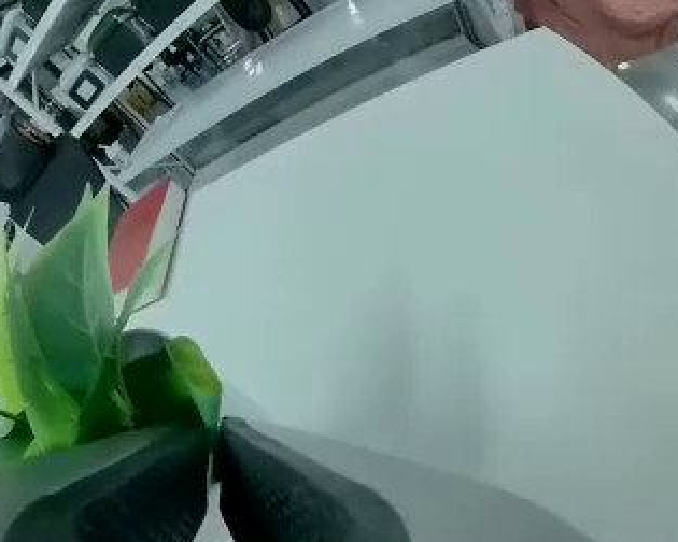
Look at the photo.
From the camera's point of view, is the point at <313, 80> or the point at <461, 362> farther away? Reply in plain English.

When the point at <461, 362> and the point at <313, 80> are compared by camera distance, the farther is the point at <313, 80>.

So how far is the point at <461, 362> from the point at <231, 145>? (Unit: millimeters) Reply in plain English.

The estimated distance from the point at <231, 145> to the point at <461, 362> is 2255 millimeters.

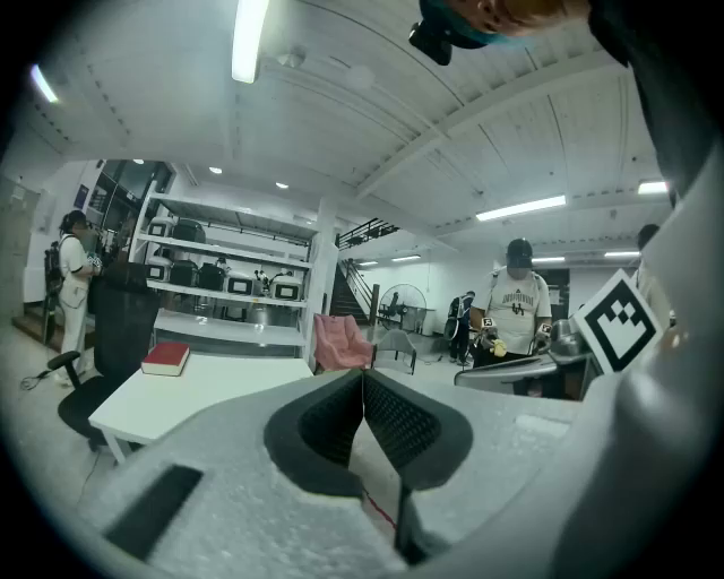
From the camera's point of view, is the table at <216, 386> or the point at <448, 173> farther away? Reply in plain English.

When the point at <448, 173> and the table at <216, 386> are compared by camera distance, the farther is the point at <448, 173>.

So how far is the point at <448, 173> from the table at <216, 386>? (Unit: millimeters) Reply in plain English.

The estimated distance from the table at <216, 386> to the point at <448, 173> is 2953 millimeters.

